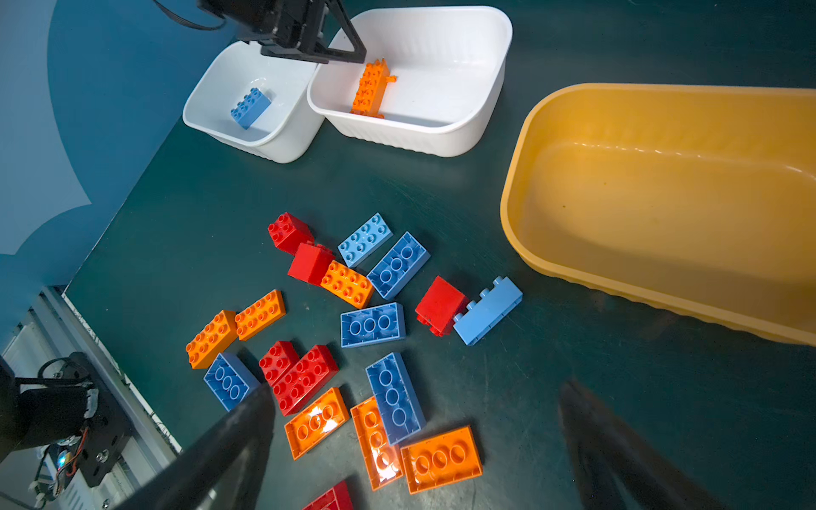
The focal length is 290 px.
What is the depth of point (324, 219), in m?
0.388
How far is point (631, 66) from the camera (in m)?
0.319
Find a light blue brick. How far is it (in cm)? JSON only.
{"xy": [488, 311], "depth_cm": 25.3}
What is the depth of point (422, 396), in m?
0.277
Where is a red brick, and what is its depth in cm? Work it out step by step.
Location: (439, 304)
Edge pixels: (429, 326), (454, 287)
Size in pixels = √((454 − 429)² + (326 − 287)²) = 46 px
True size ≈ 4.1 cm
Distance from the camera = focal length × true size ÷ size in pixels = 290 × 4.1 ÷ 46 = 25.8 cm
